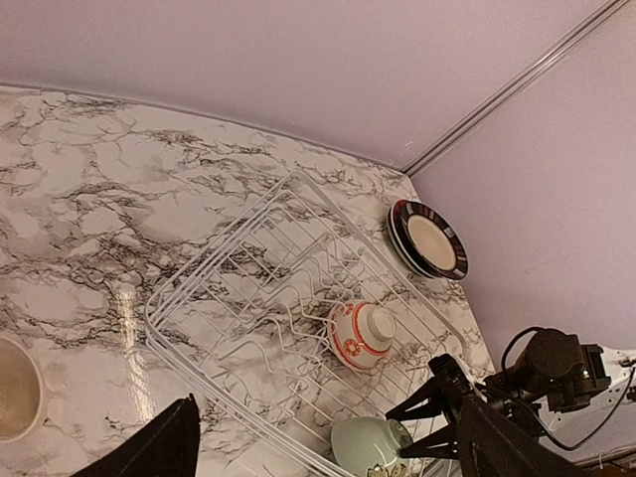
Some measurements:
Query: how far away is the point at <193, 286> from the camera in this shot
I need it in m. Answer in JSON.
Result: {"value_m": 0.398}
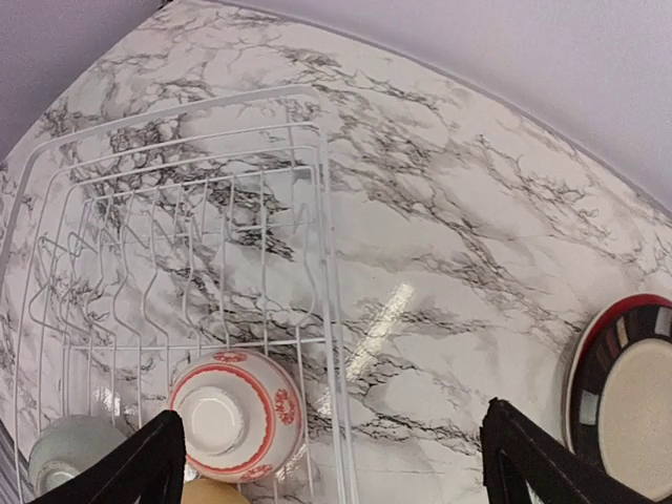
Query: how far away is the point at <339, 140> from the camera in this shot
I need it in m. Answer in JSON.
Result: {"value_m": 0.395}
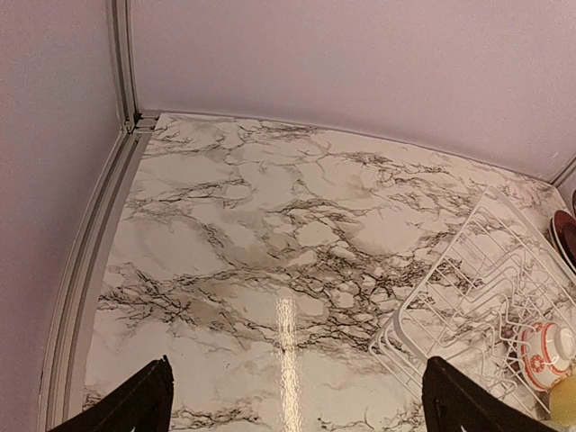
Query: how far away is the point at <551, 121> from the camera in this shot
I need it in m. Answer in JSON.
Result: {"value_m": 0.552}
